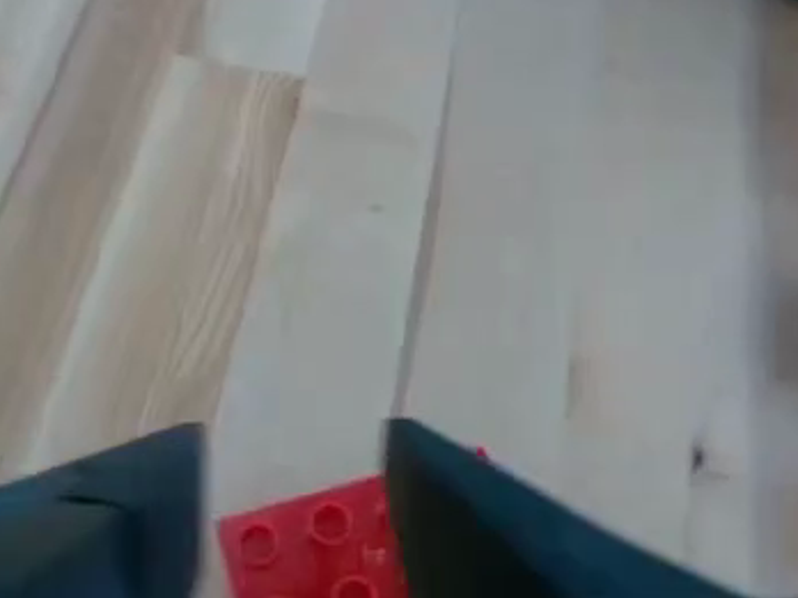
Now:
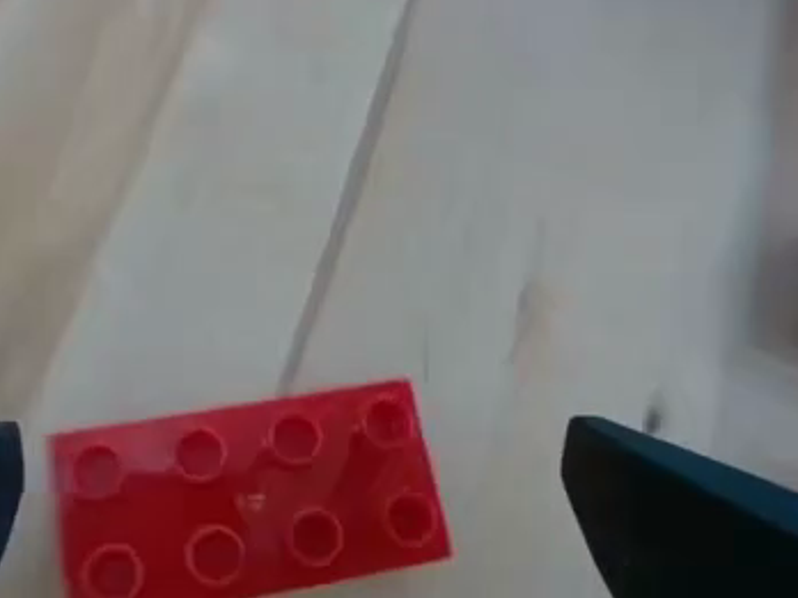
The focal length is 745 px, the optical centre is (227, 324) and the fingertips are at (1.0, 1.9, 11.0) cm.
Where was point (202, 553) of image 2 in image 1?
out of view
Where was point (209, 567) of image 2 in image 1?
out of view
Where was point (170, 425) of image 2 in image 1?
[306, 503]
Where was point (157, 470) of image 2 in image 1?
[300, 539]
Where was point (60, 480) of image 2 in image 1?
[230, 555]
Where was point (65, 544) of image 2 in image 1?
out of view
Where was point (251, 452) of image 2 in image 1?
[369, 517]
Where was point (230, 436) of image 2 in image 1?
[352, 507]
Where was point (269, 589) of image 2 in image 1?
out of view
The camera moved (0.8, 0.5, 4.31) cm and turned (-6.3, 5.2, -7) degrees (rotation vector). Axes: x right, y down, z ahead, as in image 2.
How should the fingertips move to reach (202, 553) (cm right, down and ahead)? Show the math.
Same point in image 1: out of view, so can't triangulate
Estimated depth ≈ 11.8 cm
Right of the camera = (x − centre x) × depth ÷ focal length = (202 − 227) × 11.8 ÷ 745 = -0.4 cm
Down from the camera = (y − centre y) × depth ÷ focal length = (553 − 324) × 11.8 ÷ 745 = 3.6 cm
Offset = (right, down, depth) − fingertips = (-0.4, 3.6, 11.8) − (1.0, 1.9, 11.0) = (-1.4, 1.7, 0.8) cm
Between the fingers? no
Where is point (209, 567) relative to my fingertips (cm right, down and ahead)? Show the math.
Same point in image 1: out of view, so can't triangulate
Estimated depth ≈ 11.8 cm
Right of the camera = (x − centre x) × depth ÷ focal length = (209 − 227) × 11.8 ÷ 745 = -0.3 cm
Down from the camera = (y − centre y) × depth ÷ focal length = (567 − 324) × 11.8 ÷ 745 = 3.8 cm
Offset = (right, down, depth) − fingertips = (-0.3, 3.8, 11.8) − (1.0, 1.9, 11.0) = (-1.3, 1.9, 0.8) cm
Between the fingers? no
